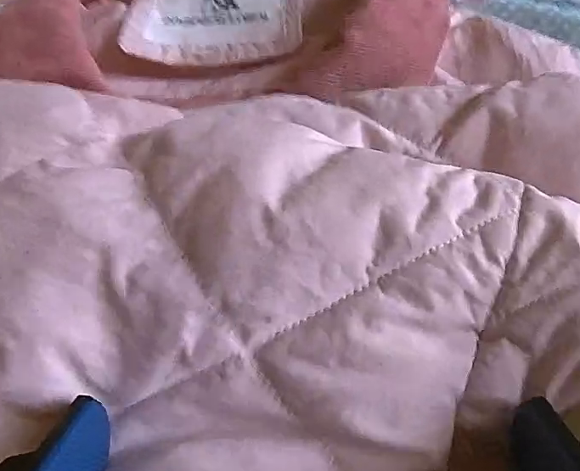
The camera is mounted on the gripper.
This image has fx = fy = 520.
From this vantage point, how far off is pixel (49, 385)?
9.5 cm
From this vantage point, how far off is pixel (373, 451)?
8.7 cm
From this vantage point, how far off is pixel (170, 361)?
9.8 cm
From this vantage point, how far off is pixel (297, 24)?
23.4 cm
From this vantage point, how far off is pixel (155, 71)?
22.6 cm
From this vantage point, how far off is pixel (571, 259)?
9.8 cm
